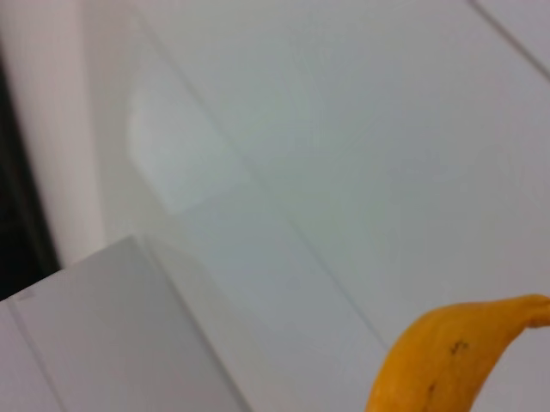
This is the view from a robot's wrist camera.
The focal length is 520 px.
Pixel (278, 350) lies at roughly 35in from the camera.
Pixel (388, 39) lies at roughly 16in from the camera.
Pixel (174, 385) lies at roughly 48in from the camera.
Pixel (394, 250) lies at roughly 20in from the camera.
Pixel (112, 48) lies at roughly 36in from the camera.
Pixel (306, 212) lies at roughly 24in from the camera.
